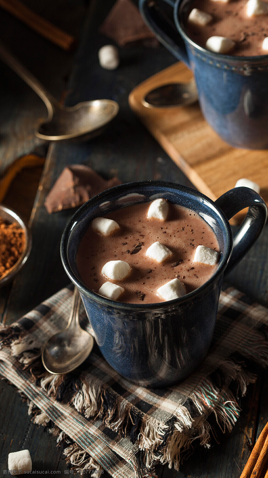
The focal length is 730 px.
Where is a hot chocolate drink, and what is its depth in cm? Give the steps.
Pixel: (148, 253)
Opposite edges: (76, 260), (218, 244)
Size in the image = √((218 - 76)² + (260 - 244)²) = 143 px
True size ≈ 7.3 cm
Distance from the camera = focal length · true size / size in the image = 730 · 7.3 / 143 = 37.3 cm
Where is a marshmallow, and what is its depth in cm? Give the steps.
Pixel: (116, 270)
Opposite edges: (101, 270), (130, 270)
Size in the image = 130 - 101 = 29 px
True size ≈ 1.4 cm
Distance from the camera = focal length · true size / size in the image = 730 · 1.4 / 29 = 35.2 cm
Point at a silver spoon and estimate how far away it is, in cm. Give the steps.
Pixel: (67, 344)
Opposite edges: (56, 374), (78, 290)
Size in the image = √((78 - 56)² + (374 - 290)²) = 87 px
True size ≈ 5.0 cm
Distance from the camera = focal length · true size / size in the image = 730 · 5.0 / 87 = 42.0 cm
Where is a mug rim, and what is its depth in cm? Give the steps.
Pixel: (145, 306)
Opposite edges: (60, 254), (231, 243)
Size in the image = √((231 - 60)² + (254 - 243)²) = 171 px
True size ≈ 8.2 cm
Distance from the camera = focal length · true size / size in the image = 730 · 8.2 / 171 = 35.0 cm
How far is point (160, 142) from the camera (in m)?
0.554
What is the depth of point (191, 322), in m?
0.354
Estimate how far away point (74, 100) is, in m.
0.600
